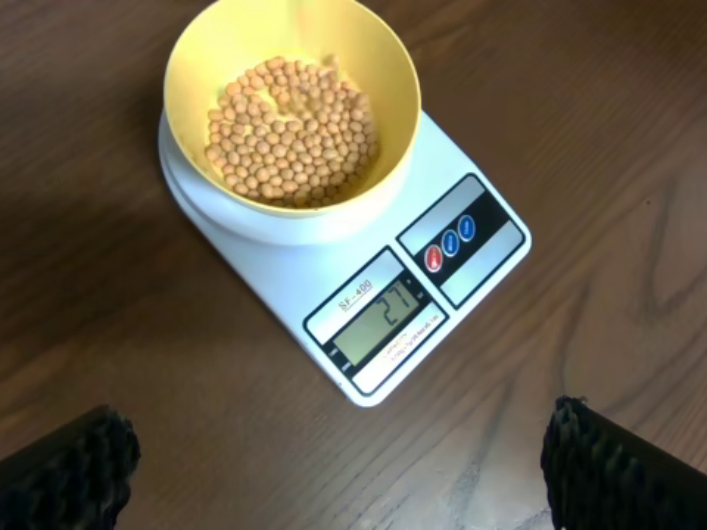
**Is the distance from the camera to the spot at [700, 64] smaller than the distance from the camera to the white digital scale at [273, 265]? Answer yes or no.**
no

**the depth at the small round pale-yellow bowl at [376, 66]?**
I'd estimate 9.9 inches.

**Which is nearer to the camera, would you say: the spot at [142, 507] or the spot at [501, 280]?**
Going with the spot at [142, 507].

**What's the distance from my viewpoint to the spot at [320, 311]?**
Depth: 10.2 inches.

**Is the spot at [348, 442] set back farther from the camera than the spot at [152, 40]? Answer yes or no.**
no

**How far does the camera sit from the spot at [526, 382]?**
The camera is 11.5 inches from the spot at [526, 382].

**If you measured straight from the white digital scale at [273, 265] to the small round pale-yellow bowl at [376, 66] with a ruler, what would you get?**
Around 4.7 inches.

